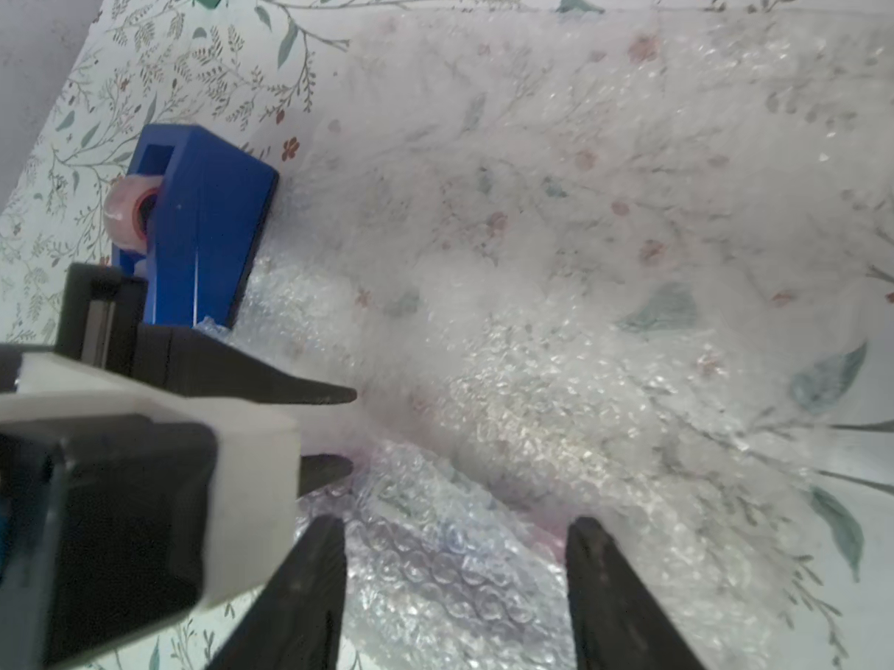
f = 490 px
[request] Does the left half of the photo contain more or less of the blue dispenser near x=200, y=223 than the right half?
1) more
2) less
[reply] 1) more
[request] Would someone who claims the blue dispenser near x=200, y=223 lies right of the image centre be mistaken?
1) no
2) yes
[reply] 2) yes
